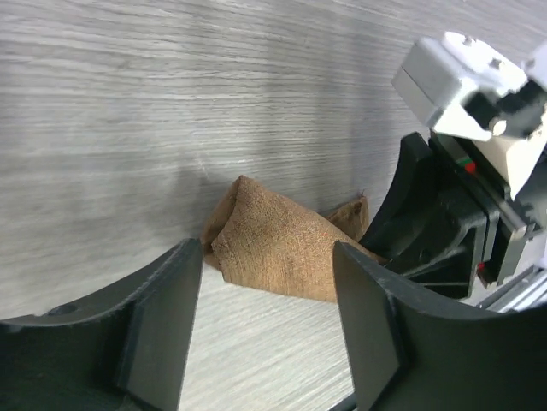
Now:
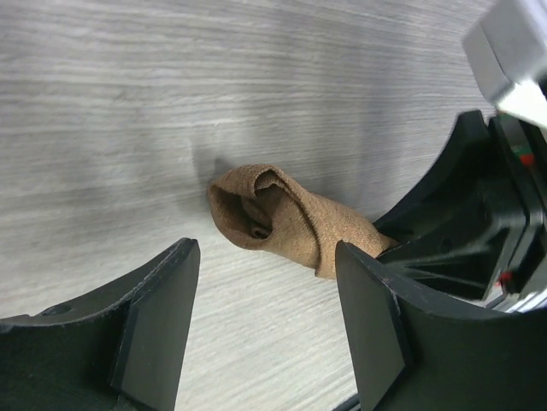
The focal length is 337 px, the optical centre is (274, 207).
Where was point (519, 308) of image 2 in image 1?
[514, 306]
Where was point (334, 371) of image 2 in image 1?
[336, 361]
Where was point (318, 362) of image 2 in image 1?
[320, 351]
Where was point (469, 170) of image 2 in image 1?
moved
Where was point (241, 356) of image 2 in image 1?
[243, 340]
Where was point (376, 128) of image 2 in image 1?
[366, 114]
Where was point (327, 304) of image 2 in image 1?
hidden
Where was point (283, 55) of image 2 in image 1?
[277, 37]
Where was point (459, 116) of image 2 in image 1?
moved
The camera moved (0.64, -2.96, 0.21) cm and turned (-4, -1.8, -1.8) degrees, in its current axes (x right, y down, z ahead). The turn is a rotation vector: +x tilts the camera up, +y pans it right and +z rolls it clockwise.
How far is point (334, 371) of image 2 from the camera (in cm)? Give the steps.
In image 1: (336, 361)
Lens distortion: small
Without the rotation = (336, 361) rotated by (4, 1.8, 1.8) degrees = (341, 336)
Disparity in y = 336 - 371 = -35 px
Pixels from centre = 336 - 207 = 129 px
Depth = (focal length × move down - pixels from centre × move ahead) / disparity = (337 × (-2.96) - 129 × 0.21) / (-35) = (-997.52 - 27.09) / (-35) = -1024.61 / (-35) = 29.3 cm
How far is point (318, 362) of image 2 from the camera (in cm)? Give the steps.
In image 1: (320, 351)
Lens distortion: small
Without the rotation = (320, 351) rotated by (4, 1.8, 1.8) degrees = (325, 326)
Disparity in y = 326 - 362 = -36 px
Pixels from centre = 326 - 207 = 119 px
Depth = (focal length × move down - pixels from centre × move ahead) / disparity = (337 × (-2.96) - 119 × 0.21) / (-36) = (-997.52 - 24.99) / (-36) = -1022.51 / (-36) = 28.4 cm
